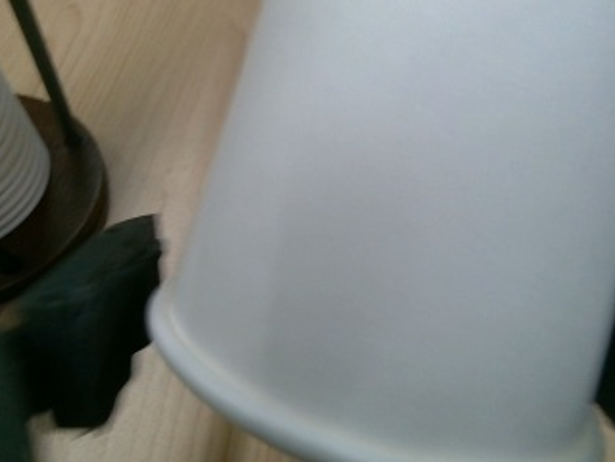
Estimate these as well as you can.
nearer the camera? the point at (31, 74) or the point at (54, 230)
Answer: the point at (54, 230)
Report the depth value at the point at (73, 384).
Answer: 6.3 cm
Quick one: how much further out is the point at (202, 170) than the point at (212, 439)?
Answer: 5.6 cm
Compute the depth of the point at (141, 231) in camera coordinates.
Answer: 8.0 cm
What depth would a depth sensor at the camera report for the point at (172, 153)?
Answer: 20.9 cm
What is the distance between the point at (141, 231) and the point at (212, 439), measured point to point?
Answer: 10.4 cm
